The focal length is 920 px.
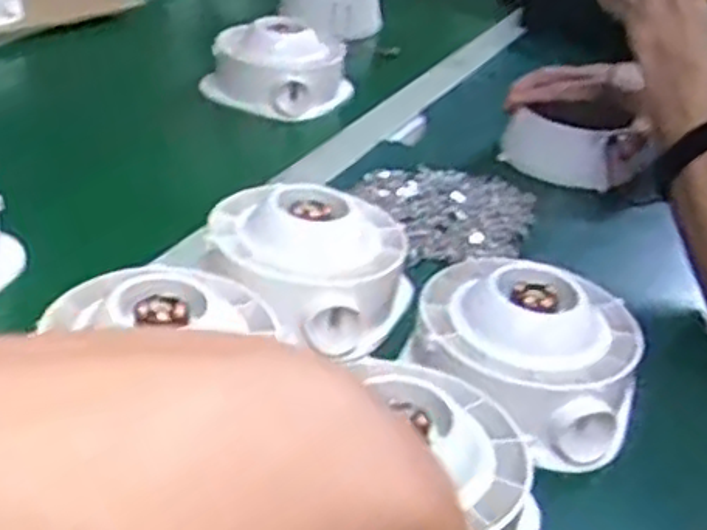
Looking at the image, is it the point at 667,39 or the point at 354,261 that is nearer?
the point at 354,261

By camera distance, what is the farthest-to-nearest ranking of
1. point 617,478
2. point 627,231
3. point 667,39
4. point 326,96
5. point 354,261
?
point 326,96, point 627,231, point 667,39, point 354,261, point 617,478

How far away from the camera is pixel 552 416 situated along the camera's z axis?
50.3 cm

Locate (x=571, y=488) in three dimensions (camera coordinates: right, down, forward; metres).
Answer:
(0.117, 0.120, 0.500)

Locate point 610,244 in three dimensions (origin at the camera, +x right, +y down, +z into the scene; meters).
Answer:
(0.204, -0.017, 0.742)

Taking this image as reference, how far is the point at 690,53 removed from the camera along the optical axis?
0.634 metres

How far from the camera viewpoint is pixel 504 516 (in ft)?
1.395

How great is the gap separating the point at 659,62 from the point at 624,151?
15.5cm

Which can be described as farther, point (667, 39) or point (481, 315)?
point (667, 39)

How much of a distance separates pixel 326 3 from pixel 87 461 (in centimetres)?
101.7

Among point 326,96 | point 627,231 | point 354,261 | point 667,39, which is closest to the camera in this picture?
point 354,261

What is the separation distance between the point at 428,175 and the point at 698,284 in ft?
0.790

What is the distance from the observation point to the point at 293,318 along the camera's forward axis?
21.72 inches

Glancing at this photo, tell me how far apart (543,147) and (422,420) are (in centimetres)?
42.9

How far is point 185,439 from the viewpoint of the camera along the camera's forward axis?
0.114 metres

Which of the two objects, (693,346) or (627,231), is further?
(627,231)

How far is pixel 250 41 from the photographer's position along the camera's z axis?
2.957 feet

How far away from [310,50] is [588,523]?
0.571m

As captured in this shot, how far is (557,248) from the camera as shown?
79.7cm

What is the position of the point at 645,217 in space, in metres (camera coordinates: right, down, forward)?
(0.221, -0.036, 0.706)

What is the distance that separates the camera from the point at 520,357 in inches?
20.29

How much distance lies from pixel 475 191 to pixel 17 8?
549mm

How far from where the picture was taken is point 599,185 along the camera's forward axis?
0.795m
